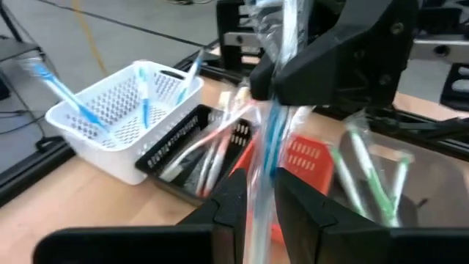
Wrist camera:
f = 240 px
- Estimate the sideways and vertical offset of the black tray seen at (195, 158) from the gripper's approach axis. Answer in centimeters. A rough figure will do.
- It's 7cm to the left and 9cm down.
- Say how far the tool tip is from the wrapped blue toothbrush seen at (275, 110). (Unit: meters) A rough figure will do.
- I estimate 0.03m.
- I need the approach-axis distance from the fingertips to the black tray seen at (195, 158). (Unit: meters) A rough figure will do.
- It's 0.21m.
